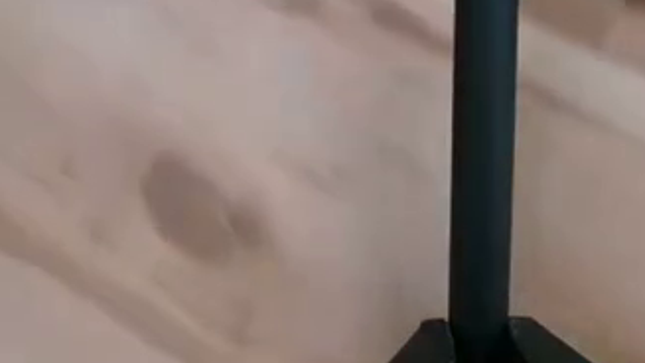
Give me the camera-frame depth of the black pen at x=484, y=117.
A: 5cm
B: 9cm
B

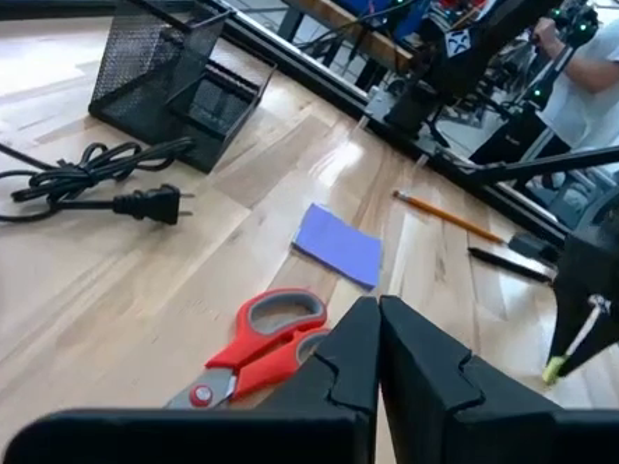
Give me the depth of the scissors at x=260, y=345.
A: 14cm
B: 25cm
B

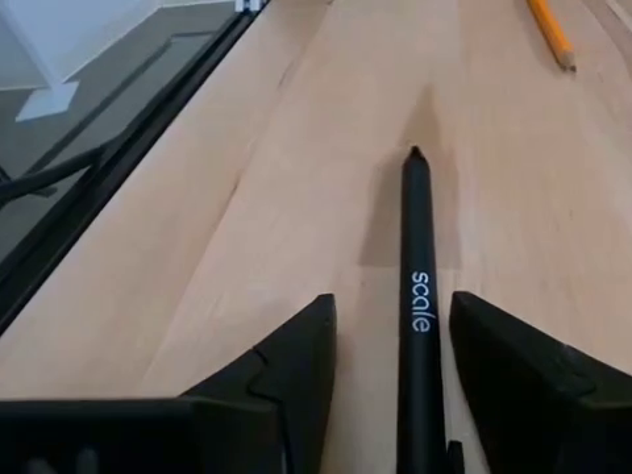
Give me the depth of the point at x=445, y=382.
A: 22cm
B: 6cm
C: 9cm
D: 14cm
C

